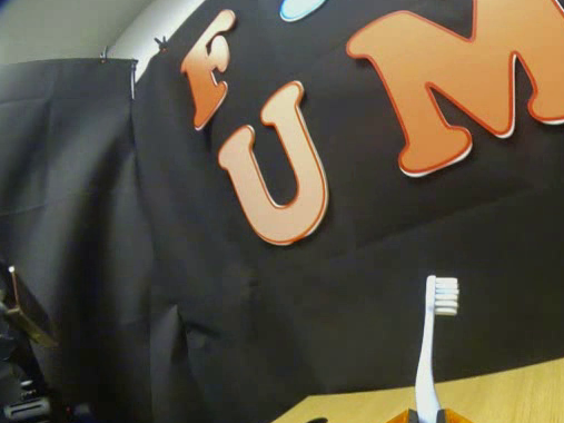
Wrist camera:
Which is the closer of the two, point (391, 273) or point (325, 311)? point (391, 273)
Taking 30 cm as the threshold, is point (319, 195) beyond it from the camera? yes
Point (244, 146) or point (346, 360): which one is farther away from the camera? point (244, 146)
i need the depth for point (118, 256)
Use cm. about 95.3 cm
